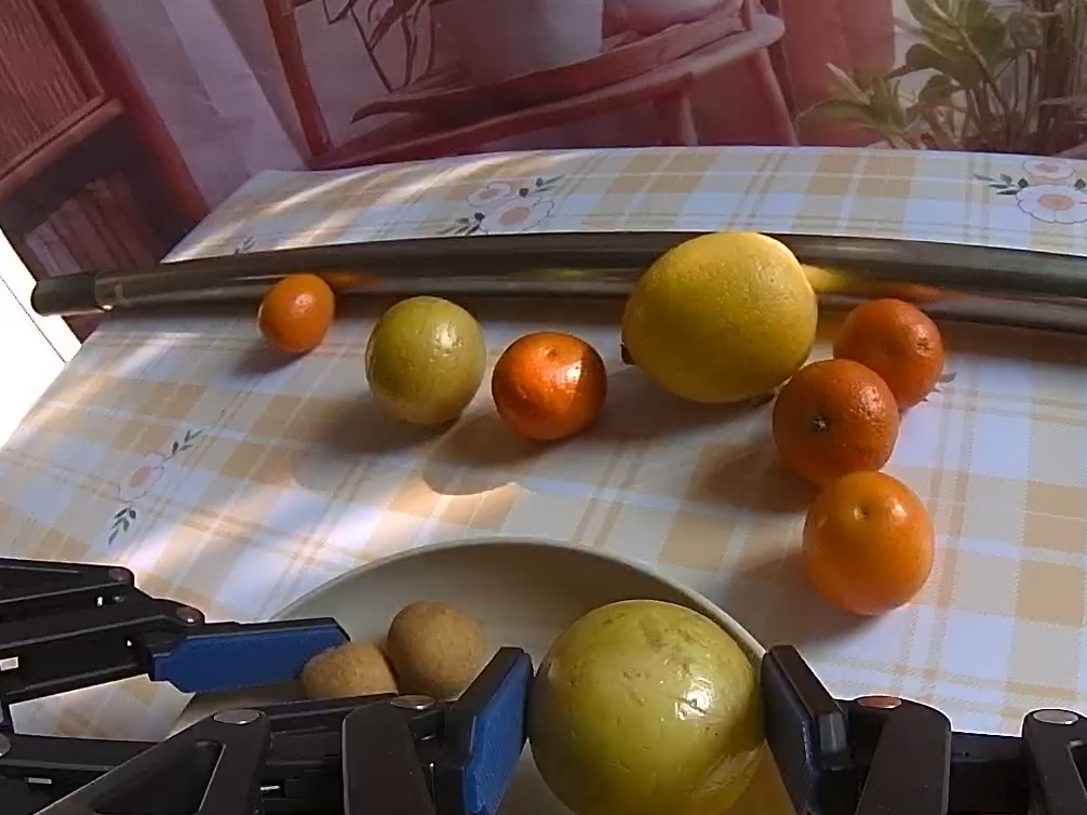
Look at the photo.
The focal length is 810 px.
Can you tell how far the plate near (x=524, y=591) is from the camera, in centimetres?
It's roughly 22.2 cm from the lens.
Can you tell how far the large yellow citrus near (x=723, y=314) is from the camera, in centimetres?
It's roughly 24.7 cm from the lens.
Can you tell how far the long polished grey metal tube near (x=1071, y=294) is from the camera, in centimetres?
It's roughly 24.6 cm from the lens.
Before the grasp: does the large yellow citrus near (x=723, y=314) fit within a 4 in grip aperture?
yes
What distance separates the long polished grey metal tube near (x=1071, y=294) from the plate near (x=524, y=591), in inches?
My estimate is 8.0 in.
